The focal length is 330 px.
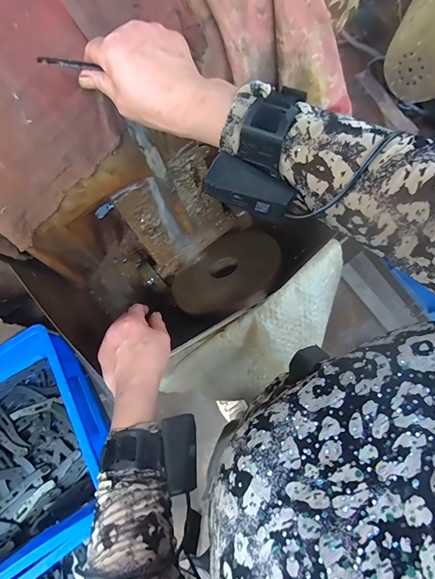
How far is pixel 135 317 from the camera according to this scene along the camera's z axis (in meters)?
0.414

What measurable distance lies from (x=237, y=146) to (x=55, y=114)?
8.01 inches

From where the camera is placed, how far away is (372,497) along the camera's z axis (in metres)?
0.172

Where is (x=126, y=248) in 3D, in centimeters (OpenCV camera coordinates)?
(-18.5, -8.4, 66.8)

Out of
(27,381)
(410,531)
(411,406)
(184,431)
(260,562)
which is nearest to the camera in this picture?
(410,531)

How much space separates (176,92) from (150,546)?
0.382 metres

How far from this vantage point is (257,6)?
0.386m

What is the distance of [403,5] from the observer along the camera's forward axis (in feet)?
4.605

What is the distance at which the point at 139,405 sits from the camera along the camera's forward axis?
359 mm

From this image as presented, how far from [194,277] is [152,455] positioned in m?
0.323

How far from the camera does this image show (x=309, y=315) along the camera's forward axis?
1.936ft

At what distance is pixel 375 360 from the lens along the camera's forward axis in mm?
229

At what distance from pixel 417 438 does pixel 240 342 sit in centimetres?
40.0

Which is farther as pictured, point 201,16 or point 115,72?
point 201,16

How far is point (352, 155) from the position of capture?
0.234 meters

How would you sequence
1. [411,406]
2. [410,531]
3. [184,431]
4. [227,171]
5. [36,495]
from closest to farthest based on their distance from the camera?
[410,531], [411,406], [227,171], [184,431], [36,495]

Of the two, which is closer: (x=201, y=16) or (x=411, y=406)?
(x=411, y=406)

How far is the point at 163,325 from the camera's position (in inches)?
17.15

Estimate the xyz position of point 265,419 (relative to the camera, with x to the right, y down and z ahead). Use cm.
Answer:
(3.4, 9.3, 23.4)

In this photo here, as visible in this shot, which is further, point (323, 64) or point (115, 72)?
point (323, 64)

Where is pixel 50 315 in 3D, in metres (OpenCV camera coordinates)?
(-0.220, 0.034, 0.431)

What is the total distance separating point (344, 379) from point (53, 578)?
62.5 centimetres

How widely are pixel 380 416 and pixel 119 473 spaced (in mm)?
243
